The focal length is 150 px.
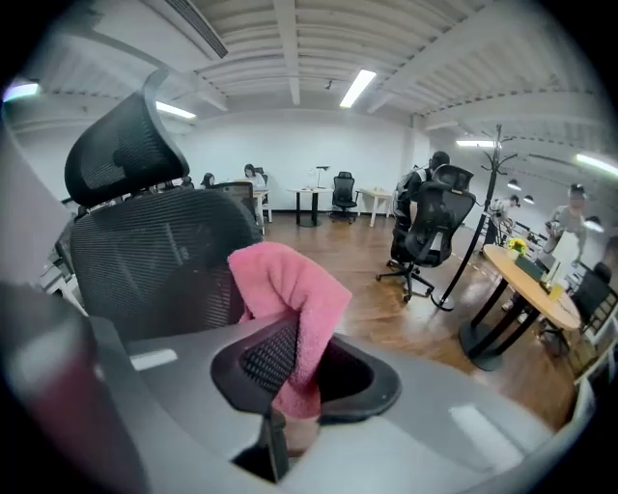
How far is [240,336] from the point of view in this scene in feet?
0.203

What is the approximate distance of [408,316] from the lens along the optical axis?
110.5 centimetres

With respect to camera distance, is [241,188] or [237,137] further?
[237,137]

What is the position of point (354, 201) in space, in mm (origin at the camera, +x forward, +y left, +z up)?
(3579, -1161, 1097)

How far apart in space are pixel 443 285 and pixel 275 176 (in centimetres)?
378.5

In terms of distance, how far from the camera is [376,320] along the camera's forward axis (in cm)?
111.2

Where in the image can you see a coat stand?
(479,228)

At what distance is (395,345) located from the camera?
0.891 m

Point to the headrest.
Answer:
(121,150)

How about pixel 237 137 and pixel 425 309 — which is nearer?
pixel 425 309

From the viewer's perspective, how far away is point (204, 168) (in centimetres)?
307.6

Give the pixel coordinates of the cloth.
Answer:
[291,290]

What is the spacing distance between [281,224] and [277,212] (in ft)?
2.256

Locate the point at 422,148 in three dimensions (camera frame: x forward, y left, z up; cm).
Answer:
(290.1, -301.0, 256.0)

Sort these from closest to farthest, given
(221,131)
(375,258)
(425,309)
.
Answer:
(425,309) → (375,258) → (221,131)

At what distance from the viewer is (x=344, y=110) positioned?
268.3 centimetres

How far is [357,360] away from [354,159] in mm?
3911

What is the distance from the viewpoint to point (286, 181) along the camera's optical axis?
336.2 centimetres

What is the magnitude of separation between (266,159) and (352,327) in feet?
12.042

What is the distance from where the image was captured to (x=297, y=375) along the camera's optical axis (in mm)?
86
